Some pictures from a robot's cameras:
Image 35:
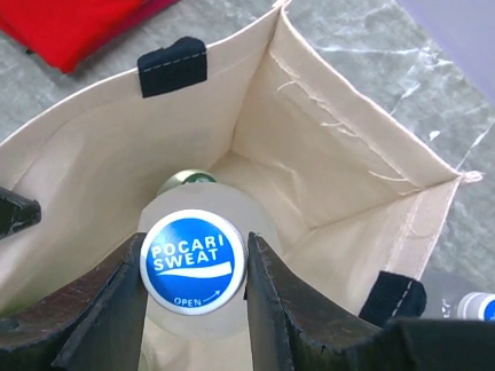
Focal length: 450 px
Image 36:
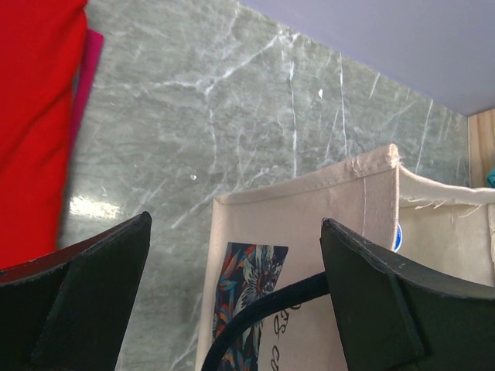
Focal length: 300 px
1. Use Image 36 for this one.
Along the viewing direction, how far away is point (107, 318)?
Point (107, 318) sits about 10.5 cm away.
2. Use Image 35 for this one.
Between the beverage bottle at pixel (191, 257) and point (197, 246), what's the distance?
Just about 0.3 cm.
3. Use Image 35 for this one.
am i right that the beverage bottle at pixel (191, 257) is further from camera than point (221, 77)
no
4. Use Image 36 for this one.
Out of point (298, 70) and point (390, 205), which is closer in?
Point (390, 205), I think.
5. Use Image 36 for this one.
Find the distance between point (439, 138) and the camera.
60.2 cm, roughly.
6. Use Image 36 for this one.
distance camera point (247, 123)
It's about 41.8 cm away.
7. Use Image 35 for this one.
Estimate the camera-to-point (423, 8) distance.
Close to 57.1 cm.
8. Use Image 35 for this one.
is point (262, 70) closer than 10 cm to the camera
no
